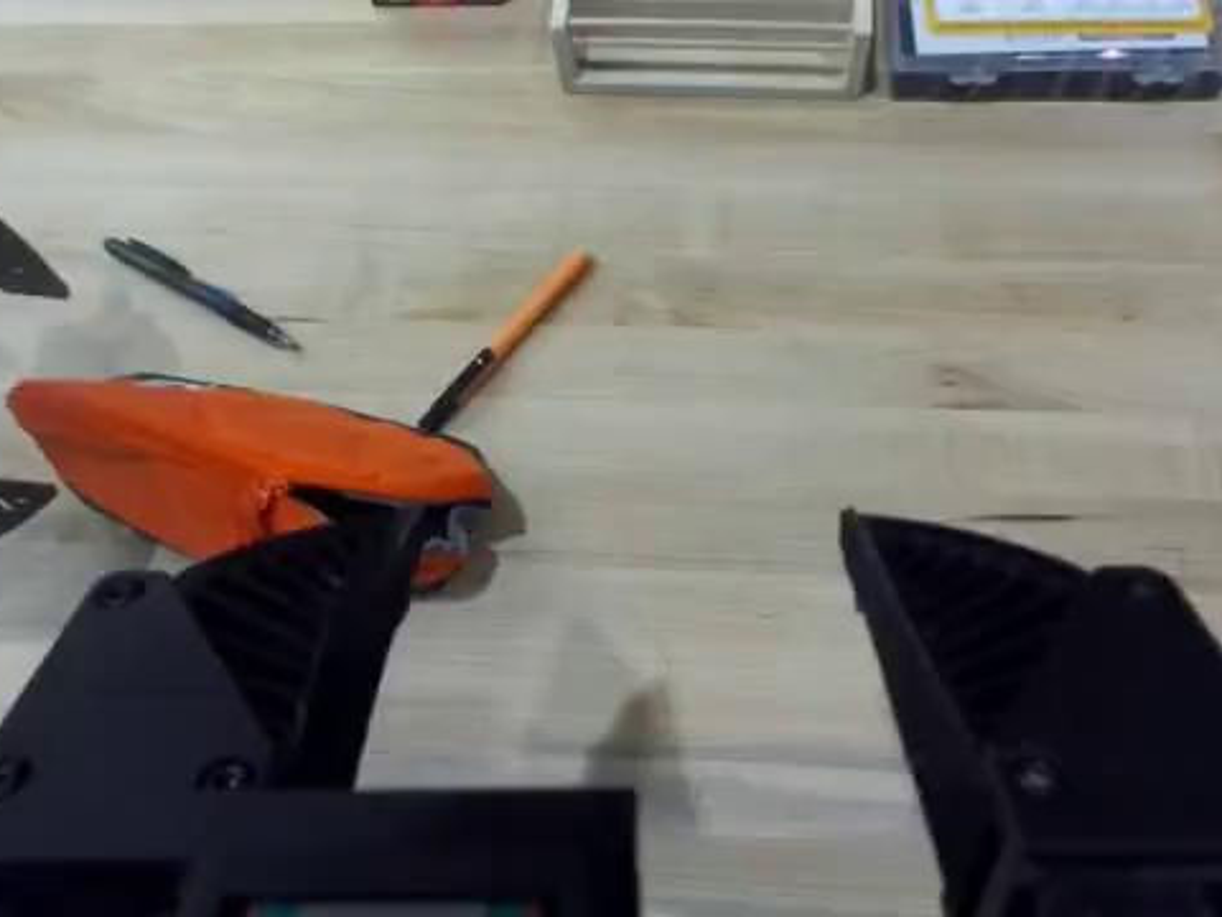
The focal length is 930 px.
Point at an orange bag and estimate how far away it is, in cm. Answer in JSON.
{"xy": [215, 462], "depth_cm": 40.1}
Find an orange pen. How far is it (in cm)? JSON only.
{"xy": [571, 271], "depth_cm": 52.1}
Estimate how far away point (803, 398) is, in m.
0.491
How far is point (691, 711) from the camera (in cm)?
43.3
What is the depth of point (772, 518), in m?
0.467
